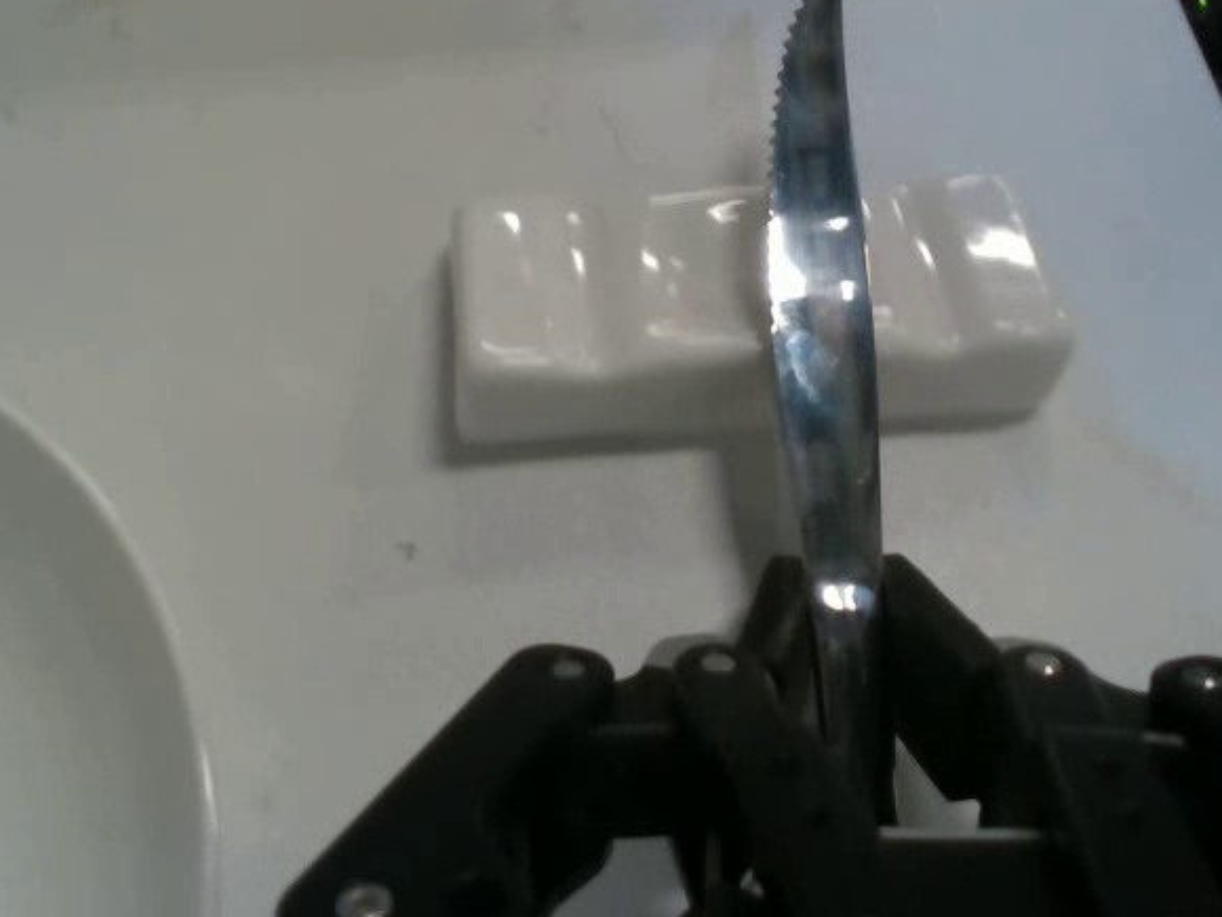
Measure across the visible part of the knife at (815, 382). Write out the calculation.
Real span ≈ 1.5 cm
Endpoints: (776, 385), (875, 379)
Apparent span = √((875 − 776)² + (385 − 379)²) = 99 px
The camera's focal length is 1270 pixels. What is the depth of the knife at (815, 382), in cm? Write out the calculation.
Depth = focal length × real span ÷ apparent span = 1270 × 1.5 ÷ 99 = 19.2 cm
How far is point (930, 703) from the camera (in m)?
0.15
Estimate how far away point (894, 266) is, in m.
0.21
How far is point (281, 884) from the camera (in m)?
0.18
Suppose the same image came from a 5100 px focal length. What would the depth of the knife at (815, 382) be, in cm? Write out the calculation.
Depth = focal length × real span ÷ apparent span = 5100 × 1.5 ÷ 99 = 77.3 cm
